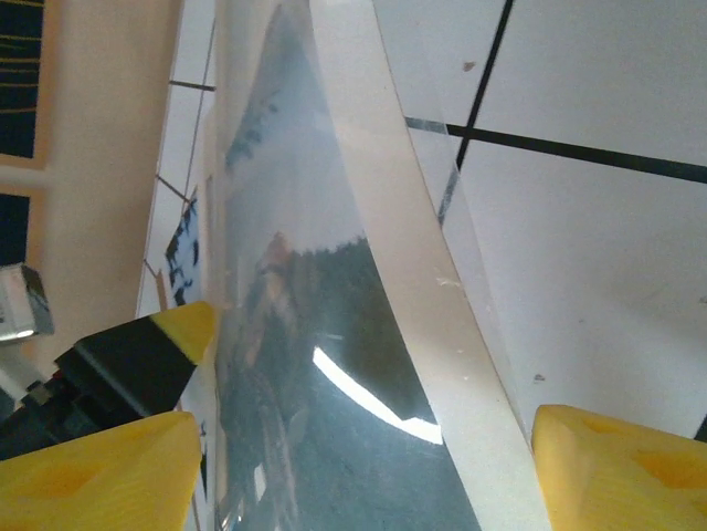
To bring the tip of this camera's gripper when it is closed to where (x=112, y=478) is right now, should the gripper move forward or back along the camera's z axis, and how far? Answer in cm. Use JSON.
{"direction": "back", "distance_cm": 2.8}

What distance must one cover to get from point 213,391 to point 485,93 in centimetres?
27.6

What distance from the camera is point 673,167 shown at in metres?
0.111

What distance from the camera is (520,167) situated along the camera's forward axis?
14.3 centimetres

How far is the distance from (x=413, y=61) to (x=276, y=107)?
0.350ft

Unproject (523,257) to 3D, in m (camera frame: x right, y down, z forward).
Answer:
(0.055, -0.004, 0.142)

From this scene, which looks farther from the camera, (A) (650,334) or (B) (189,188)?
(B) (189,188)

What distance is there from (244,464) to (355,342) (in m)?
0.147

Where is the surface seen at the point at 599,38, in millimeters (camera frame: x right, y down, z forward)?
(72, -67, 126)

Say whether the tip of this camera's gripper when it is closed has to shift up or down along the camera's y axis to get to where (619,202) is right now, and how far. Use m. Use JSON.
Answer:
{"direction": "up", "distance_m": 0.053}

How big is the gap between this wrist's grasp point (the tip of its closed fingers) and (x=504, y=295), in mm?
77

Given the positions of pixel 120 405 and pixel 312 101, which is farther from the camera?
pixel 312 101

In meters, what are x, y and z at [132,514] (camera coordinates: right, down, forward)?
(-0.035, 0.039, 0.068)

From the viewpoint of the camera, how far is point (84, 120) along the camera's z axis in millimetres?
479

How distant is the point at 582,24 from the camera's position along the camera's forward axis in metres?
0.130

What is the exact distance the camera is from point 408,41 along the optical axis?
186 mm

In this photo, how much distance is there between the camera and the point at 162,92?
476mm

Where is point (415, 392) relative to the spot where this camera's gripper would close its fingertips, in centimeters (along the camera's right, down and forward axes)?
(2.2, 1.2, 7.4)

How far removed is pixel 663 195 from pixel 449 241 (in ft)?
0.229

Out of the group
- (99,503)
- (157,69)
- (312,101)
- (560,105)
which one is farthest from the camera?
(157,69)

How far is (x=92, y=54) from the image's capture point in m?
0.464

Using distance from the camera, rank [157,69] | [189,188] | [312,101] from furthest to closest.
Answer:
[157,69] > [189,188] > [312,101]

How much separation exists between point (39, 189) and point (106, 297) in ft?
0.482

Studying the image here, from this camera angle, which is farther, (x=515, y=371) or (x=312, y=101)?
(x=312, y=101)

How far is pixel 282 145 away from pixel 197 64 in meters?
0.203

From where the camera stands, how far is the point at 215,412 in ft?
1.058

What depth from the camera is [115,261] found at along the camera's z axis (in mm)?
543
